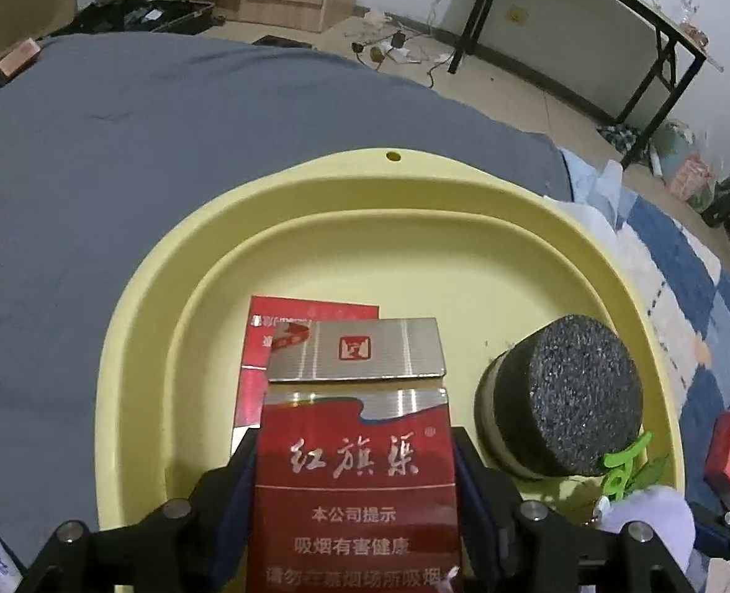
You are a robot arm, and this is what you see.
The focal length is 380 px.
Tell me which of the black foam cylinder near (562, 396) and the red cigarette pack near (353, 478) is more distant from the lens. black foam cylinder
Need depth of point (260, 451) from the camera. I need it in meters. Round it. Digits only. 0.09
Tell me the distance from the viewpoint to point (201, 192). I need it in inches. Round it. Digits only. 7
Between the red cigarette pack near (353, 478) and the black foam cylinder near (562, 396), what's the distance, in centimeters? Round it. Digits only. 8
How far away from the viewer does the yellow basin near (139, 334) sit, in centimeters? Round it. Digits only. 12
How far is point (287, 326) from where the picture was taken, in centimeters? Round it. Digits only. 12
